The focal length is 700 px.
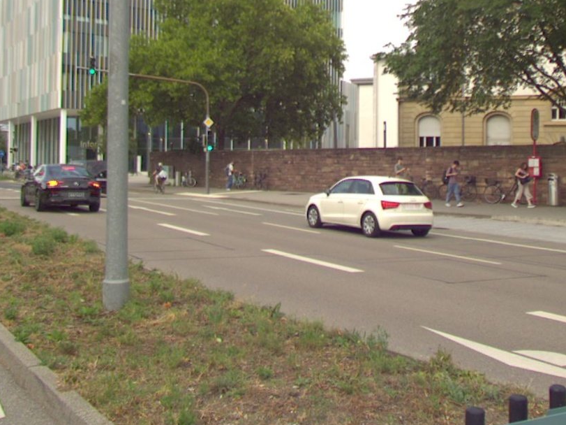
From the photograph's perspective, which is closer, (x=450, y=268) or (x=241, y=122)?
(x=450, y=268)

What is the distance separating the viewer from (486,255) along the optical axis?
13349 mm

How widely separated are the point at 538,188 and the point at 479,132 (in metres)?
20.6

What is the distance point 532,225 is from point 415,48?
898 cm

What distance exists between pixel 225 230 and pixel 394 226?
13.9ft

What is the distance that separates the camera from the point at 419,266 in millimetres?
11344

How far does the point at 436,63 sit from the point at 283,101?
21029 millimetres

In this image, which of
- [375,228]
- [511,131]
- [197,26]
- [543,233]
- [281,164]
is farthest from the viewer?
[511,131]

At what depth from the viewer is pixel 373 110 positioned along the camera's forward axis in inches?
2925

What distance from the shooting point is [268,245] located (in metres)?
13.9

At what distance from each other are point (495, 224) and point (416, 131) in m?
27.4

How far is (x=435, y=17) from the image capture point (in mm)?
24829

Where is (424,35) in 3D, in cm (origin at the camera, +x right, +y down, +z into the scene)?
(587, -710, 2819)

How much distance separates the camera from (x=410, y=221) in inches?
593

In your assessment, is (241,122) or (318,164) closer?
(318,164)

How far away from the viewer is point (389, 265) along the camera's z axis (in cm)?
1134

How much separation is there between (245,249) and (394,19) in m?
19.1

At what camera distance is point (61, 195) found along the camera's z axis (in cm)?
2027

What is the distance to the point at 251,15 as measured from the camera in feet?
130

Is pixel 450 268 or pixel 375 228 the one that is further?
pixel 375 228

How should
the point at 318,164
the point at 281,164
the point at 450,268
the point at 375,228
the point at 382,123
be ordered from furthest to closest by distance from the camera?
the point at 382,123, the point at 281,164, the point at 318,164, the point at 375,228, the point at 450,268

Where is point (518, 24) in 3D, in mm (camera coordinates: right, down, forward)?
(7500, -5766, 21537)

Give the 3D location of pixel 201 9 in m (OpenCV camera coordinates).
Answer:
(-5.20, -12.52, 43.43)
